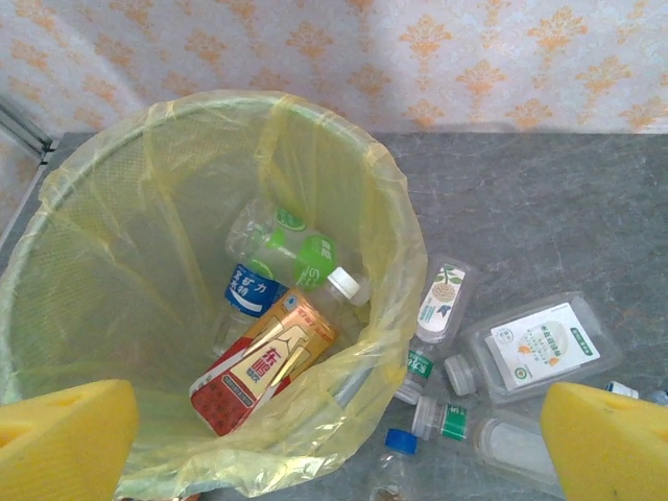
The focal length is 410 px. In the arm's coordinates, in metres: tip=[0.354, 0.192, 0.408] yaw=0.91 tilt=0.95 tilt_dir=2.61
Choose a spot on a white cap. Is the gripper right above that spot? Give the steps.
White cap: pixel (339, 277)
Where the gripper would land: (404, 447)
Gap right in the image ≈ -0.045 m
Gap up in the image ≈ 0.140 m
Image right, in the arm's axes = (cos(yaw), sin(yaw)) = (cos(0.91), sin(0.91)) = (0.614, 0.790)
Image up, in the arm's axes = (-sin(yaw), cos(yaw)) = (-0.790, 0.614)
Move = gap right * image right + gap up * image up = -0.045 * (0.614, 0.790) + 0.140 * (-0.790, 0.614) = (-0.138, 0.050) m
New position = tip + move = (0.354, 0.192) + (-0.138, 0.050) = (0.216, 0.242) m
Distance to move = sqrt((-0.138)^2 + 0.050^2) = 0.147 m
Lined up (within 0.02 m)? 0.147 >= 0.02, so no
